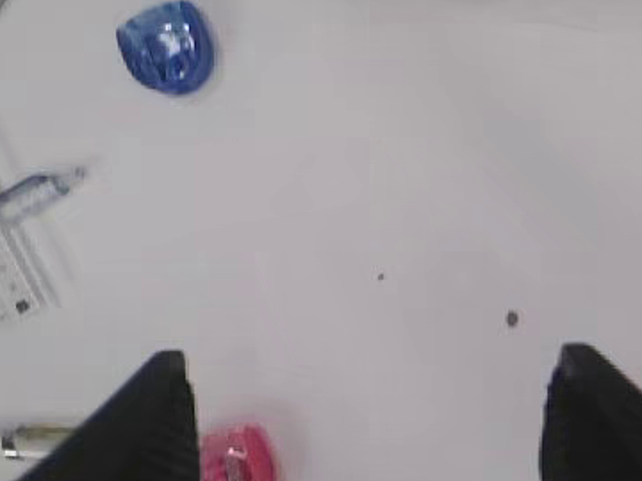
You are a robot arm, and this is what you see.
- I want the one farther from the camera, the spot at <617, 415> or the spot at <352, 428>.
A. the spot at <617, 415> B. the spot at <352, 428>
- B
- What's the camera depth reading for the spot at <125, 414>?
A. 18.8 cm B. 10.0 cm
- B
- How far away does the spot at <348, 155> sit from the point where this was shot?
A. 38.5 cm B. 11.5 cm C. 70.4 cm D. 21.0 cm
- A
- At what distance from the camera does the spot at <468, 262> appear?
A. 37.5 cm B. 55.8 cm C. 17.0 cm D. 25.3 cm
- A
- Let me know the depth of the spot at <639, 114>.
A. 9.7 cm B. 69.2 cm C. 18.7 cm D. 36.0 cm
- D
- Estimate the camera's range to the spot at <332, 146>.
A. 12.0 cm B. 69.3 cm C. 38.6 cm D. 21.5 cm
- C
